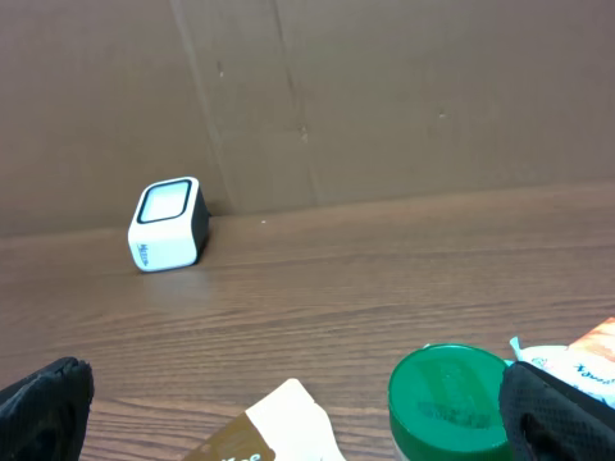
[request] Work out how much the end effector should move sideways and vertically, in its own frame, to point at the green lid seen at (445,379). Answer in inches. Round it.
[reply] right 3 in / down 3 in
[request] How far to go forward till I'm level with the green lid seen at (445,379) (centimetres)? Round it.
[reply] roughly 9 cm
